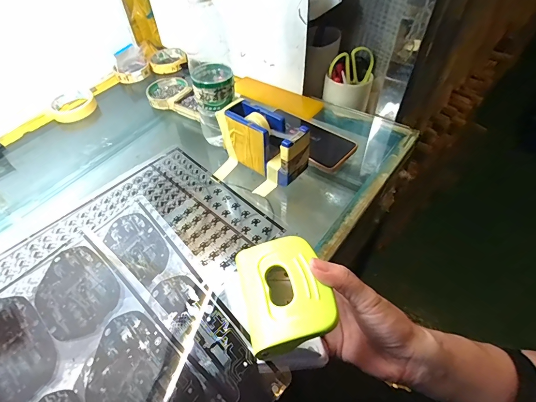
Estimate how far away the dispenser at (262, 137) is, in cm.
45.6
